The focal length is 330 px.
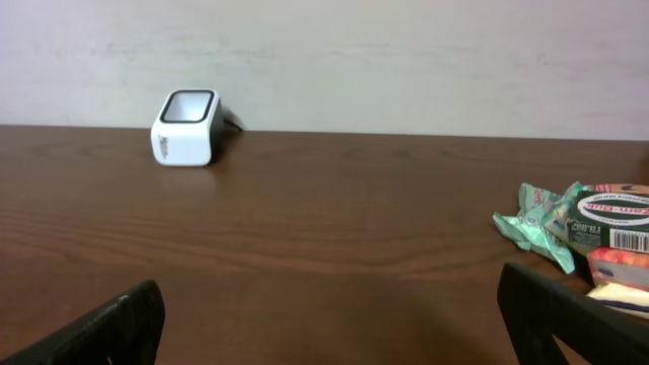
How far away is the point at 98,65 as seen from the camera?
58.0 cm

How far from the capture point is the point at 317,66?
0.538 meters

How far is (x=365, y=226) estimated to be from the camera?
1.258ft

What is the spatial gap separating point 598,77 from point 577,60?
1.89 inches

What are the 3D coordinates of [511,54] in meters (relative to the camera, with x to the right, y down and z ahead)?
(0.292, -0.194, 0.501)

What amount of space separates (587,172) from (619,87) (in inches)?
6.14

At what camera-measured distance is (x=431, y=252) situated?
0.346 metres

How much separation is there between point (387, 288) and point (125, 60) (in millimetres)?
575

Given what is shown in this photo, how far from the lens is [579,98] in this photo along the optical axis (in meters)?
0.525

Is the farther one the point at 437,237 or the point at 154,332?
the point at 437,237

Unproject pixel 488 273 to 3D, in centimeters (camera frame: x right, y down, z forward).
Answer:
(16.3, 9.1, 32.1)

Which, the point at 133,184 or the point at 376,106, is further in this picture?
the point at 376,106

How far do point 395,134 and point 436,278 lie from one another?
33.9 cm

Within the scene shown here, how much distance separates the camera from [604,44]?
0.484 m

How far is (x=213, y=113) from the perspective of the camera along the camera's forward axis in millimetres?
495

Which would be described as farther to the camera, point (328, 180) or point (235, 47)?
point (235, 47)

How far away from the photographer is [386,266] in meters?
0.330

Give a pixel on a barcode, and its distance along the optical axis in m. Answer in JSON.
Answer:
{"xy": [632, 241], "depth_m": 0.270}
